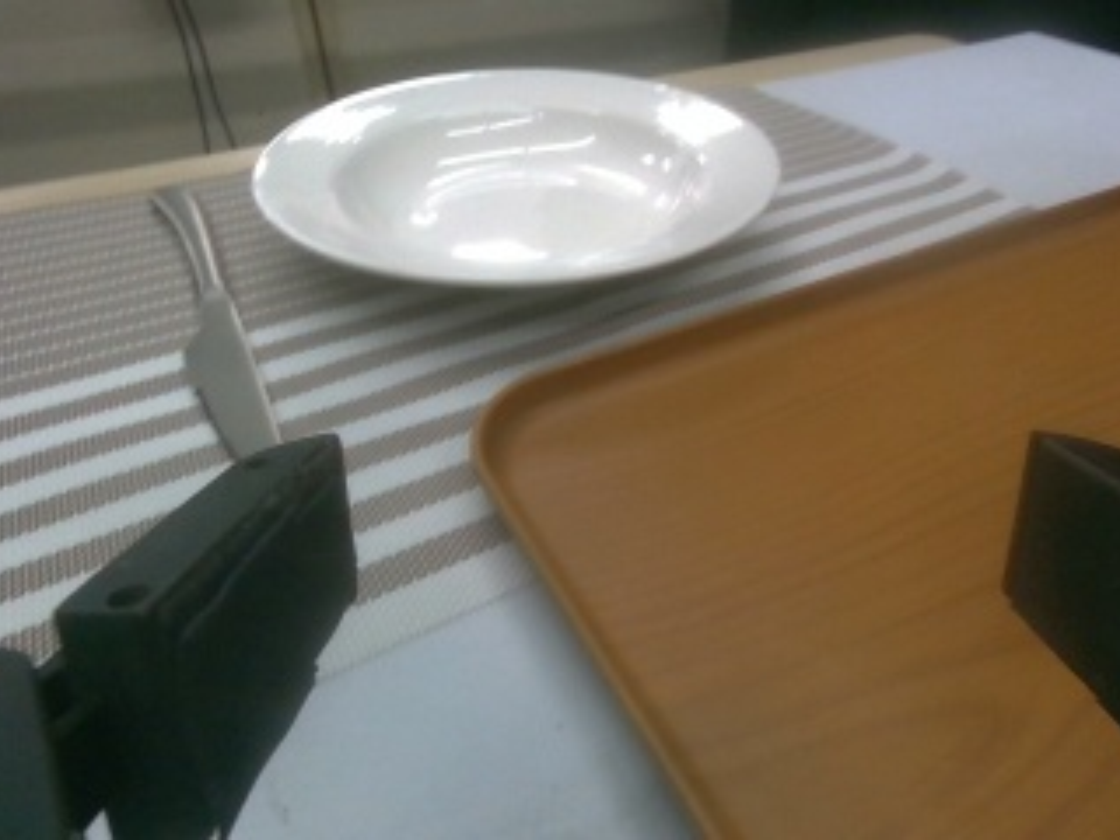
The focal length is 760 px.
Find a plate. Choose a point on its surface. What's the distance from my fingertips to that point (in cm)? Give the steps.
Where the fingertips would meet: at (670, 470), depth ~ 11.4 cm
Plate: at (495, 176), depth ~ 35.7 cm
Forward = object depth - fingertip depth = 35.7 - 11.4 = 24.3 cm
Right of the fingertips ~ -6.2 cm
Down from the fingertips ~ -12.2 cm
Total distance = sqrt(forward**2 + right**2 + down**2) = sqrt(24.3**2 + (-6.2)**2 + (-12.2)**2) = 27.9 cm
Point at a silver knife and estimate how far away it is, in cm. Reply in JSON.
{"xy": [215, 355], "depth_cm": 25.6}
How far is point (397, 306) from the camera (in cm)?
28.7
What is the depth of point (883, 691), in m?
0.168
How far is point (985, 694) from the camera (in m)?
0.168
